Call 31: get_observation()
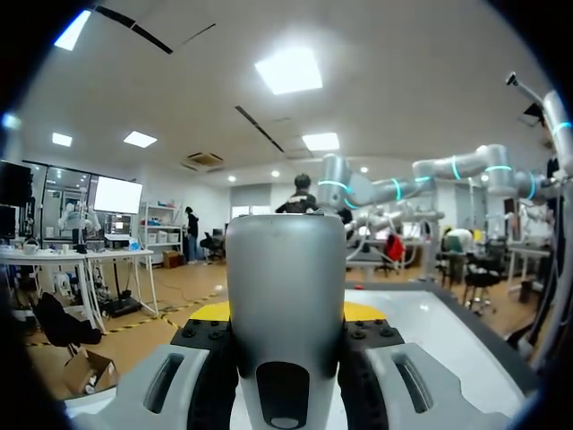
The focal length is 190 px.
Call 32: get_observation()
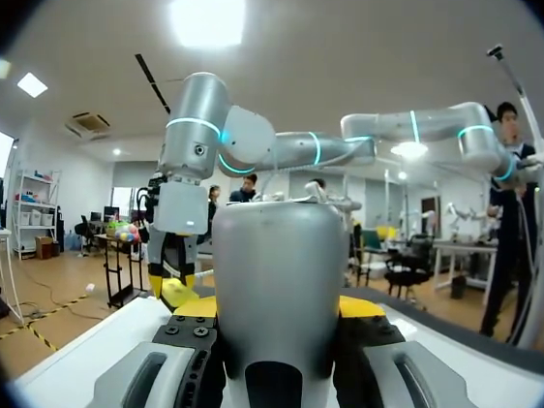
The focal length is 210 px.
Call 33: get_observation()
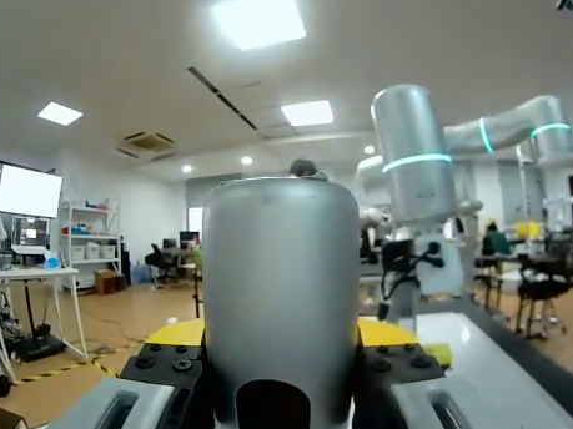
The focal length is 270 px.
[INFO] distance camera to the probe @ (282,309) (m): 0.07
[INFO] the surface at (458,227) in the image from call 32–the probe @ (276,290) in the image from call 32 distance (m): 3.85
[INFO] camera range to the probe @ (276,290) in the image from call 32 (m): 0.06
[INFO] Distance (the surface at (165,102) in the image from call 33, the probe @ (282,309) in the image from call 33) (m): 3.40
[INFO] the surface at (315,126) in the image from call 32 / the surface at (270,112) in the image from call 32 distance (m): 0.82
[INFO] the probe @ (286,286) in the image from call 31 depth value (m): 0.06
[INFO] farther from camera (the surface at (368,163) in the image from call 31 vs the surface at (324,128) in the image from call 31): surface at (368,163) in the image from call 31
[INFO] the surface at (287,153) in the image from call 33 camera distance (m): 4.61
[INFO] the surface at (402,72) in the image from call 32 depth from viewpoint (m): 1.61
